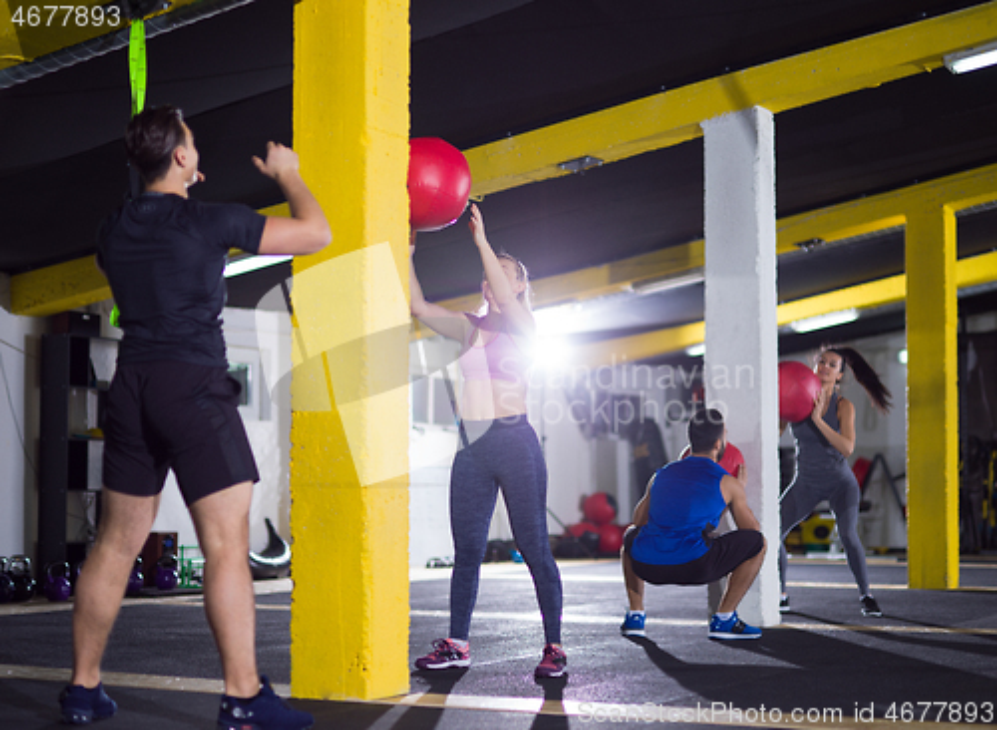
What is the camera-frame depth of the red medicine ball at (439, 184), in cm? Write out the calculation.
Edge pixels: (438, 137), (438, 230)
Physical span parallel to the image plane: about 29.9 cm
Span in pixels = 230 - 137 = 93 px
Focal length: about 1050 px
Depth = focal length * physical span / span in pixels = 1050 * 29.9 / 93 = 337.6 cm
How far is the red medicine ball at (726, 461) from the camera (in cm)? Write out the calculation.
Edge pixels: (686, 446), (744, 464)
Physical span parallel to the image plane: about 28.4 cm
Span in pixels = sqrt((744 - 686)^2 + (464 - 446)^2) = 61 px
Depth = focal length * physical span / span in pixels = 1050 * 28.4 / 61 = 488.9 cm
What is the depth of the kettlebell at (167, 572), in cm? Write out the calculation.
Edge pixels: (166, 554), (166, 590)
Physical span parallel to the image plane: about 28.7 cm
Span in pixels = 590 - 554 = 36 px
Depth = focal length * physical span / span in pixels = 1050 * 28.7 / 36 = 837.1 cm
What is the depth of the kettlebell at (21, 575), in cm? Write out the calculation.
Edge pixels: (16, 555), (25, 601)
Physical span parallel to the image plane: about 35.1 cm
Span in pixels = sqrt((25 - 16)^2 + (601 - 555)^2) = 47 px
Depth = focal length * physical span / span in pixels = 1050 * 35.1 / 47 = 784.1 cm
